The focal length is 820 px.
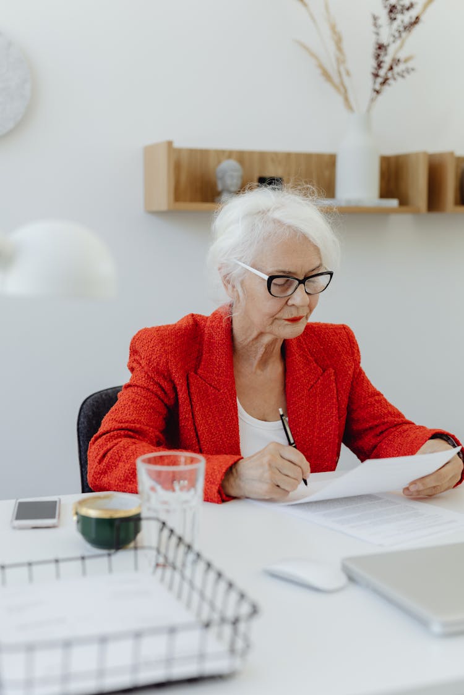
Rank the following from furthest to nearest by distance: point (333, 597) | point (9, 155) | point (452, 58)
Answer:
point (452, 58)
point (9, 155)
point (333, 597)

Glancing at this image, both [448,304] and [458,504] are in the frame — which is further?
[448,304]

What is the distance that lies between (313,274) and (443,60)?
173cm

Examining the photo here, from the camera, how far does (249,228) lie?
6.20 ft

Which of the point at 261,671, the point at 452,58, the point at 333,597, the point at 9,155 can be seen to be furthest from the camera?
the point at 452,58

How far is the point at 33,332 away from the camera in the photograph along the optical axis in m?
2.71

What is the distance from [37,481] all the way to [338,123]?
5.56ft

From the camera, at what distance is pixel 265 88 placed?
2.94 metres

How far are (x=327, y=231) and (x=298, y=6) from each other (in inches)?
55.4

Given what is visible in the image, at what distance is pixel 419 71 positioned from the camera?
314 centimetres

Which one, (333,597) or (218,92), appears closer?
(333,597)

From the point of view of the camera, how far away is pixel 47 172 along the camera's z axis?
2.67 meters

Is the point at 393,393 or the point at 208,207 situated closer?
the point at 208,207

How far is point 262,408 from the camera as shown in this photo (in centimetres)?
194

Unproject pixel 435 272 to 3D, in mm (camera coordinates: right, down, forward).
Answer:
(819, -303, 3279)

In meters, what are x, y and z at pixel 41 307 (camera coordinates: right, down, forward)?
(-0.63, -0.13, 2.70)

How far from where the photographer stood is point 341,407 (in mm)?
2004

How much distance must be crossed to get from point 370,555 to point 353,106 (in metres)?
2.26

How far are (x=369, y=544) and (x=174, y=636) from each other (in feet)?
1.64

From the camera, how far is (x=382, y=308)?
126 inches

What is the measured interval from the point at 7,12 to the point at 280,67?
964 millimetres

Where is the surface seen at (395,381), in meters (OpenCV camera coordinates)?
(0.65, 0.14, 3.25)

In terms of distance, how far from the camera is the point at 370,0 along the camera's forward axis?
3.03 m
